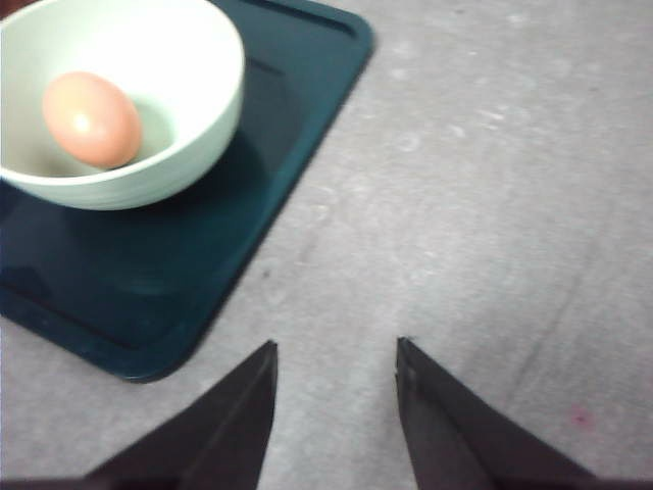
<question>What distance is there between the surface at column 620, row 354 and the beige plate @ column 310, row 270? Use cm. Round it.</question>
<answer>No beige plate in this image</answer>
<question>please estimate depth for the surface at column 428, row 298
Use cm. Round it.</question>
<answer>23 centimetres</answer>
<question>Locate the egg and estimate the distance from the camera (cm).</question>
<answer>column 92, row 119, 22 centimetres</answer>
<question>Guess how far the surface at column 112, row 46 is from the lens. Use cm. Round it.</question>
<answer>25 centimetres</answer>
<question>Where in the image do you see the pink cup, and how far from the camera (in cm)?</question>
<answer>Not found</answer>
